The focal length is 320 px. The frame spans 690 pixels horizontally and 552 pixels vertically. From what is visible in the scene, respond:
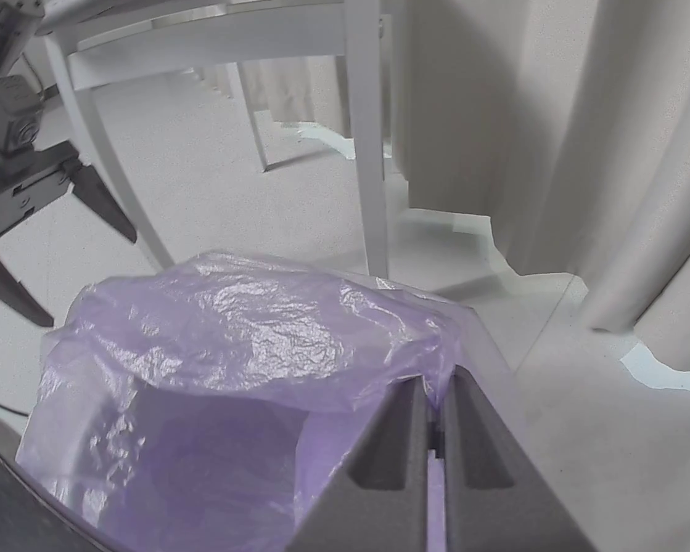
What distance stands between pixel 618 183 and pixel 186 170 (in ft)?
3.008

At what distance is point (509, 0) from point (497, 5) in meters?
0.016

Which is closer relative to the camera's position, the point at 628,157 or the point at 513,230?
the point at 628,157

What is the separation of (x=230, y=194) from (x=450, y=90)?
1.724 ft

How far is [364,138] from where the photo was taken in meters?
0.255

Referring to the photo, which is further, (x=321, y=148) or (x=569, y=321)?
(x=321, y=148)

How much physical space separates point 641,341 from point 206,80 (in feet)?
5.483

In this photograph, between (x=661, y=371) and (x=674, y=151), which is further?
(x=661, y=371)

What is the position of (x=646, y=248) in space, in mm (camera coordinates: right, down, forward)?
(295, -12, 227)

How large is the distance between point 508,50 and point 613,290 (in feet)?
1.103

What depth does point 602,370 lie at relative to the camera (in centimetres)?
34.1

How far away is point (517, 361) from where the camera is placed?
1.270 ft

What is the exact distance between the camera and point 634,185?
0.786ft

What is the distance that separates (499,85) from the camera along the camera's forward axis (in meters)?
0.344

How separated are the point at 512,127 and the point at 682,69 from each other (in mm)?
238

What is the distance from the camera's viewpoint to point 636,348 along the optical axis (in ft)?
1.115

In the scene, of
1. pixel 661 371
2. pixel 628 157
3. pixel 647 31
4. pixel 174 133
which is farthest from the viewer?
pixel 174 133

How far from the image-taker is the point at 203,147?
859mm

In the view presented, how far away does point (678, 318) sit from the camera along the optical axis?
247mm

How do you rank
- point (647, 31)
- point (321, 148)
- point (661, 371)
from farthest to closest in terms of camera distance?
point (321, 148), point (661, 371), point (647, 31)

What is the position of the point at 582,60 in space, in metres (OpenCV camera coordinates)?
(0.209, -0.191, 0.190)

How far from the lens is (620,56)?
172 mm

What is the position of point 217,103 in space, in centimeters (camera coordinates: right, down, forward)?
(-50.4, -60.2, 106.9)
